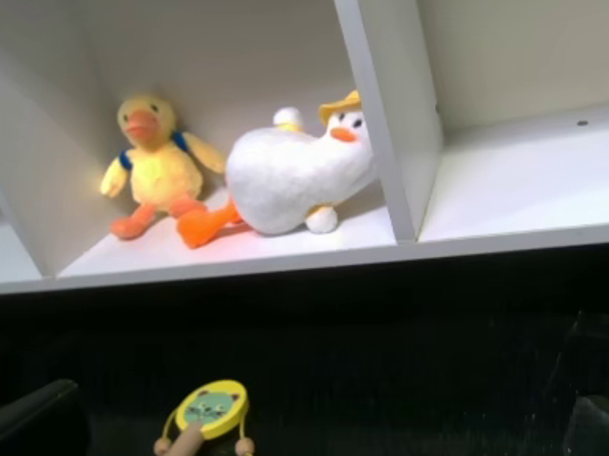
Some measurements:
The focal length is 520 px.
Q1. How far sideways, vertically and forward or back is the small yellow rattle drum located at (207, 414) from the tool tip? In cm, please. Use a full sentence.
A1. For the tool tip to get to the small yellow rattle drum located at (207, 414), move it 8.7cm to the left, 19.1cm down and 17.0cm forward.

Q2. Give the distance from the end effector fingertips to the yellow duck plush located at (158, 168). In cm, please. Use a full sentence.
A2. The Euclidean distance from the gripper fingertips to the yellow duck plush located at (158, 168) is 41.1cm.

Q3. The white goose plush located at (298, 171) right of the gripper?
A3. No

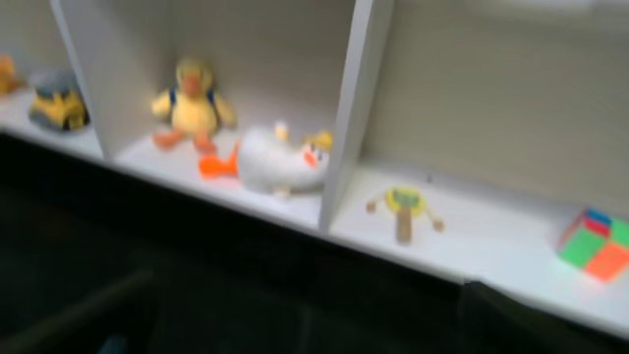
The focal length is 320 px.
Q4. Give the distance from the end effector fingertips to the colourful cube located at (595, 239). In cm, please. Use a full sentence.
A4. The Euclidean distance from the gripper fingertips to the colourful cube located at (595, 239) is 39.5cm.

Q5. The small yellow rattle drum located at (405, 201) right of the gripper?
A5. Yes

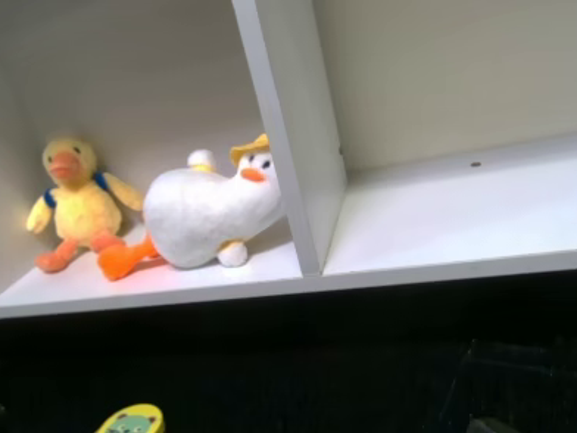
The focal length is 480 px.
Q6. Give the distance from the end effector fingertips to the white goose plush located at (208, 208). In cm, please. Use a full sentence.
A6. The Euclidean distance from the gripper fingertips to the white goose plush located at (208, 208) is 26.2cm.

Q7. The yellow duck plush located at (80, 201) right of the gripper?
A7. No

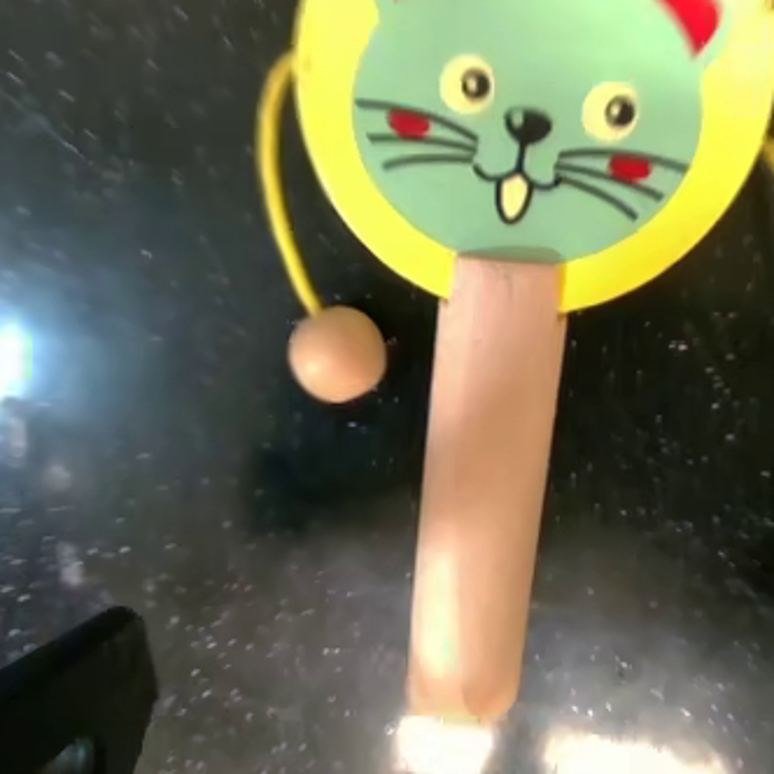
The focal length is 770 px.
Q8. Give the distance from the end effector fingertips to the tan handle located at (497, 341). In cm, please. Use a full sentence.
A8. The Euclidean distance from the gripper fingertips to the tan handle located at (497, 341) is 4.2cm.

